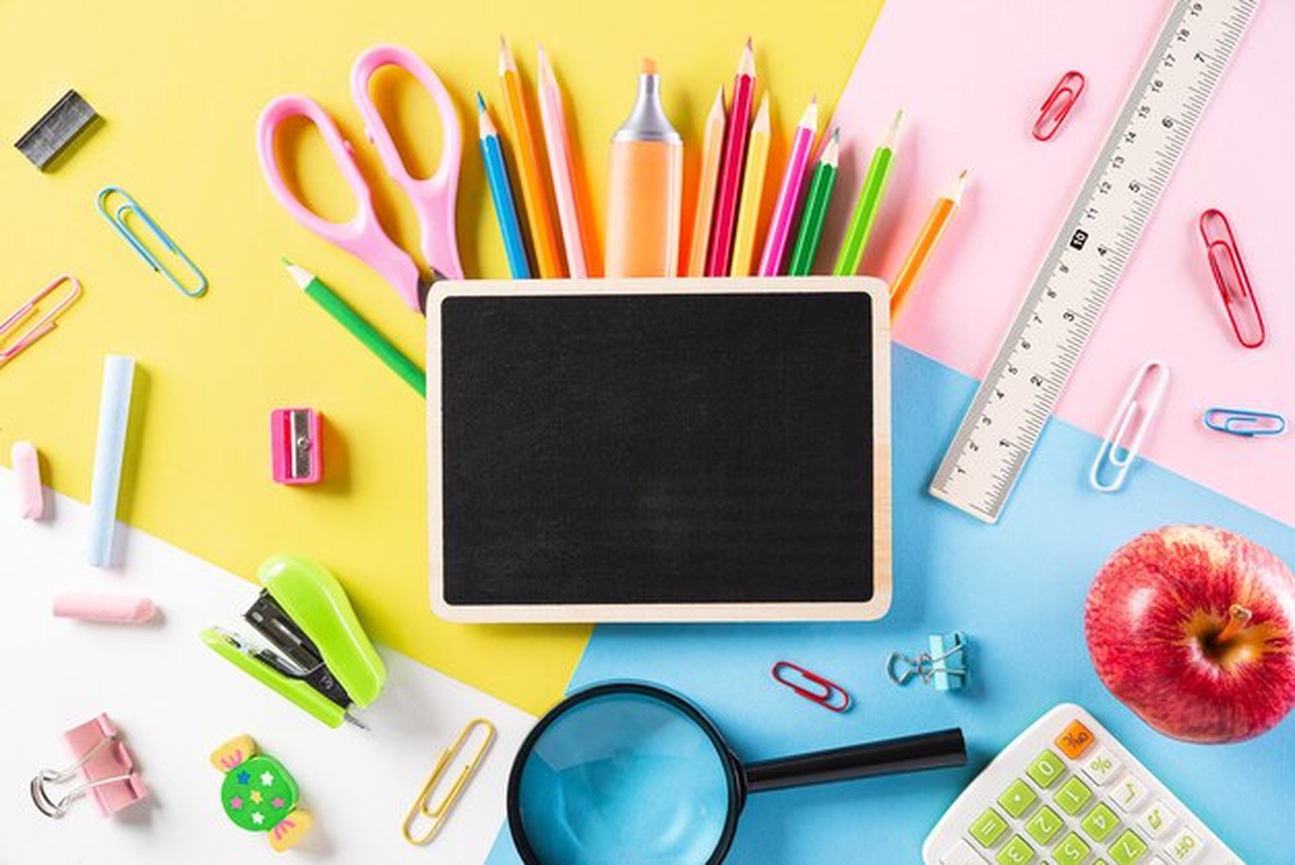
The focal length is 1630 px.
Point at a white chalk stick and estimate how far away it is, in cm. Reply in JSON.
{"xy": [110, 456], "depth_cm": 58.1}
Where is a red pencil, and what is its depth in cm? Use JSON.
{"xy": [733, 166], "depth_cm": 56.5}
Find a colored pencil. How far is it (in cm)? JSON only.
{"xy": [528, 168], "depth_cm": 56.8}
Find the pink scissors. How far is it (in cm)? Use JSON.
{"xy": [416, 189], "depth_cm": 56.8}
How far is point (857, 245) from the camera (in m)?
0.561
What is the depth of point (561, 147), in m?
0.568
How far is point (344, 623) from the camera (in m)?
0.568
